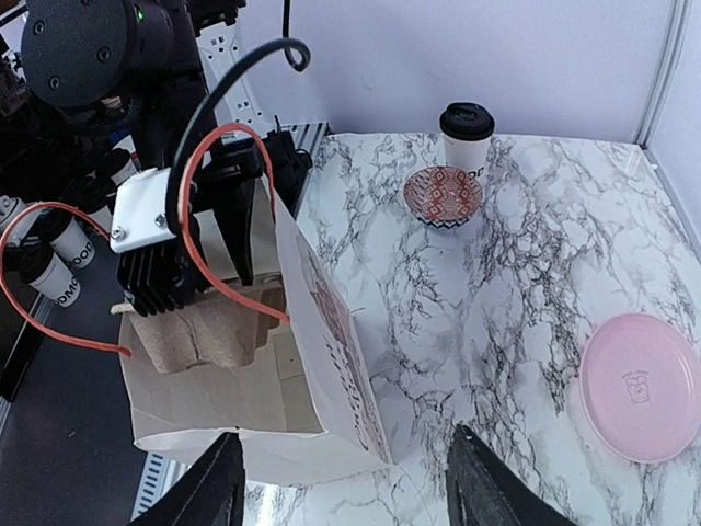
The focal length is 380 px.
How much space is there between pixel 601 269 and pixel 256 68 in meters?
0.746

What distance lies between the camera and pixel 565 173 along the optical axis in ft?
1.961

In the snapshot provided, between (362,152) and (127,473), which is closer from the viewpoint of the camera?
(127,473)

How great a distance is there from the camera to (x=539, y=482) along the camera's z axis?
327 mm

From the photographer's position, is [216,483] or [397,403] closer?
[216,483]

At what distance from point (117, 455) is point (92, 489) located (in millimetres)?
72

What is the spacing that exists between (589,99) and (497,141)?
240 millimetres

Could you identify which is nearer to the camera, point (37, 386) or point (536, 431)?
point (536, 431)

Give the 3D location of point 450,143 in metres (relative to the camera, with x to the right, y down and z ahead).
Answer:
(0.170, -0.183, 0.554)

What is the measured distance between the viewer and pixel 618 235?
499 millimetres

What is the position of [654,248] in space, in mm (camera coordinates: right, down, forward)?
(511, -20, 471)

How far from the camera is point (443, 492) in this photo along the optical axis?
34.5 cm

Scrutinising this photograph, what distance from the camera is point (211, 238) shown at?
0.233 meters

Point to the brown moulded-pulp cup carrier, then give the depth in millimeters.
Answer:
(202, 334), 183 millimeters

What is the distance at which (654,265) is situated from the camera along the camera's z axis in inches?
17.81

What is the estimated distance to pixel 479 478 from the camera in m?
0.070

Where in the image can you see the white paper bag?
(334,362)

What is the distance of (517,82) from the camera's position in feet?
2.110

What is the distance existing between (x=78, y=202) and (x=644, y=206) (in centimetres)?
105.6
